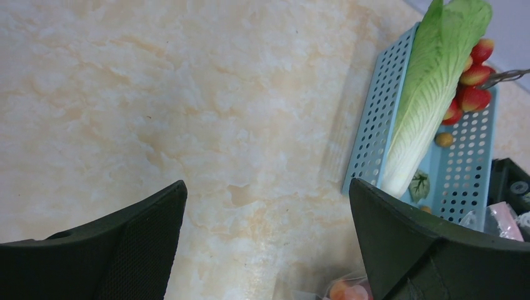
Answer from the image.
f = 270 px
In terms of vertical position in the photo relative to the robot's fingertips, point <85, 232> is further down.
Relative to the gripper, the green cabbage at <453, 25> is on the right.
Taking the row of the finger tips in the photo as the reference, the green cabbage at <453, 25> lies above it.
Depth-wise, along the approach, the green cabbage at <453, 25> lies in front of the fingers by 11 inches.
